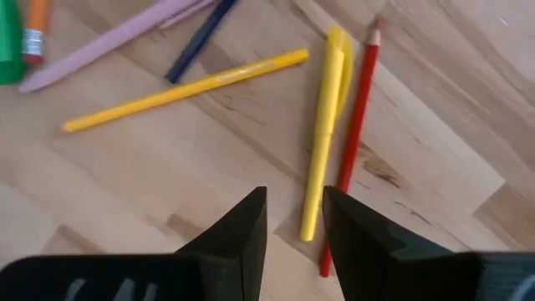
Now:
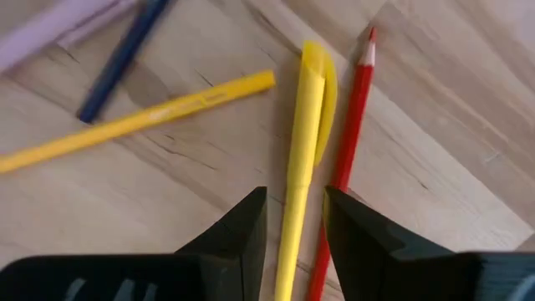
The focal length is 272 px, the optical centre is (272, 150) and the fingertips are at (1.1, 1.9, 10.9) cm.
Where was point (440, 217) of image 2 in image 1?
[431, 167]
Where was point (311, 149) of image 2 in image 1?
[333, 107]
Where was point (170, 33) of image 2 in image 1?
[236, 21]
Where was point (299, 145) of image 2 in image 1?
[324, 103]
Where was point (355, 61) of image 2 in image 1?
[365, 43]
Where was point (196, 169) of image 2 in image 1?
[245, 122]
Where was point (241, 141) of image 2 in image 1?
[281, 101]
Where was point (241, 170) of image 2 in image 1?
[280, 124]
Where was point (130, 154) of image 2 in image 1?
[198, 109]
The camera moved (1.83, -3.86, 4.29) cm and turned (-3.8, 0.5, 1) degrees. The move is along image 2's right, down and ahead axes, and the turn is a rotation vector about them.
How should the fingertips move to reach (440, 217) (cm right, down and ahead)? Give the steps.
Same point in image 1: (431, 167)
Lens distortion: small
With the camera's turn undone = (431, 167) rotated by (3.8, -0.5, -1) degrees = (428, 146)
Parallax in y = 146 - 217 = -71 px
Pixels from centre = 146 - 150 = -4 px
Depth = (focal length · move down - pixels from centre · move ahead) / parallax = (272 · (-3.86) - (-4) · 4.29) / (-71) = (-1049.92 - (-17.16)) / (-71) = -1032.76 / (-71) = 14.5 cm
Right of the camera = (x - centre x) · depth / focal length = (440 - 272) · 14.5 / 272 = 9.0 cm
Down from the camera = (y - centre y) · depth / focal length = (217 - 150) · 14.5 / 272 = 3.6 cm
From the fingertips = (right, down, depth) - fingertips = (9.0, 3.6, 14.5) - (1.1, 1.9, 10.9) = (7.9, 1.7, 3.6) cm
Would the fingertips close on that exact spot? no
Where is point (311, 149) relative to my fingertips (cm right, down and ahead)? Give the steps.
Same point in image 1: (333, 107)
Lens distortion: small
With the camera's turn undone = (333, 107) rotated by (3.8, -0.5, -1) degrees = (330, 87)
Parallax in y = 87 - 149 = -62 px
Pixels from centre = 87 - 150 = -63 px
Depth = (focal length · move down - pixels from centre · move ahead) / parallax = (272 · (-3.86) - (-63) · 4.29) / (-62) = (-1049.92 - (-270.27)) / (-62) = -779.65 / (-62) = 12.6 cm
Right of the camera = (x - centre x) · depth / focal length = (311 - 272) · 12.6 / 272 = 1.8 cm
Down from the camera = (y - centre y) · depth / focal length = (149 - 150) · 12.6 / 272 = 0.0 cm
From the fingertips = (right, down, depth) - fingertips = (1.8, 0.0, 12.6) - (1.1, 1.9, 10.9) = (0.7, -1.9, 1.7) cm
Would the fingertips close on that exact spot? no
